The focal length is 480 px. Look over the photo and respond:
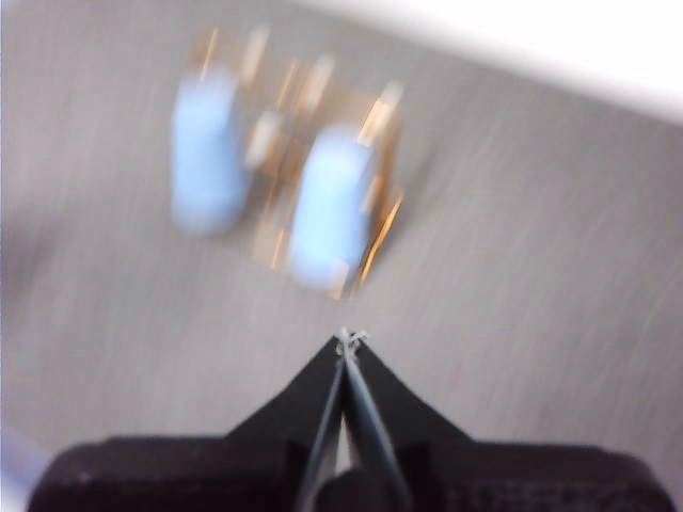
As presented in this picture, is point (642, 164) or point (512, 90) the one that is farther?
point (512, 90)

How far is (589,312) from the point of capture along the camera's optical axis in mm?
522

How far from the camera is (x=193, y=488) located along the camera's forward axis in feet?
0.17

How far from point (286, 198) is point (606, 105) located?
19.30 inches

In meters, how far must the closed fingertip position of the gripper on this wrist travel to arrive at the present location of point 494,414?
0.38

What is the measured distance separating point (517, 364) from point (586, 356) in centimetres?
7.4

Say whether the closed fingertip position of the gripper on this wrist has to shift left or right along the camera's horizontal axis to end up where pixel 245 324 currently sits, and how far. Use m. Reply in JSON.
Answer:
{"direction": "left", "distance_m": 0.109}

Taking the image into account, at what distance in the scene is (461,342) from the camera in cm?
49.9

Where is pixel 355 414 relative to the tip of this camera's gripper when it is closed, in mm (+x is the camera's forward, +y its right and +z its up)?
(-14, 0, -7)

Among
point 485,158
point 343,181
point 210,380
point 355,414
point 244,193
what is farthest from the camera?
point 485,158

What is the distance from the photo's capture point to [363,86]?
0.71 m

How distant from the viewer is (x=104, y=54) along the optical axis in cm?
71.8

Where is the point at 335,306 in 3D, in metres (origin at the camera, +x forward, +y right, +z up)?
(0.516, -0.015, -0.056)

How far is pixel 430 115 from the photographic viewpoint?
683 mm

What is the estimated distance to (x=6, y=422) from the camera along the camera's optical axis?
17.24 inches

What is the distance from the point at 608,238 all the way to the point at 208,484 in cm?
61.9

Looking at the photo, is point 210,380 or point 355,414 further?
point 210,380

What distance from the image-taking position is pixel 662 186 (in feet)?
2.06

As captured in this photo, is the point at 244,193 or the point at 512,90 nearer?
the point at 244,193

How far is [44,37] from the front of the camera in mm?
731

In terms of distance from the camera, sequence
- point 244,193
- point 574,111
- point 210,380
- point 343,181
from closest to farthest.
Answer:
point 343,181, point 210,380, point 244,193, point 574,111

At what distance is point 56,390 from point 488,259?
1.523ft

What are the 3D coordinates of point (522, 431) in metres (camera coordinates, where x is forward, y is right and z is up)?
(0.453, 0.161, -0.166)

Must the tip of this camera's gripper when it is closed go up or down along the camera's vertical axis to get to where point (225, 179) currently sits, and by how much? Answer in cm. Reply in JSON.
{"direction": "up", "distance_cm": 10.9}

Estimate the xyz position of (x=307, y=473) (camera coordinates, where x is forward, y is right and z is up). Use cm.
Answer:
(7.6, -0.7, -3.5)

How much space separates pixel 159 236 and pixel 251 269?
11.6 cm

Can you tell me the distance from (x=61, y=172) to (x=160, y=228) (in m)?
0.16
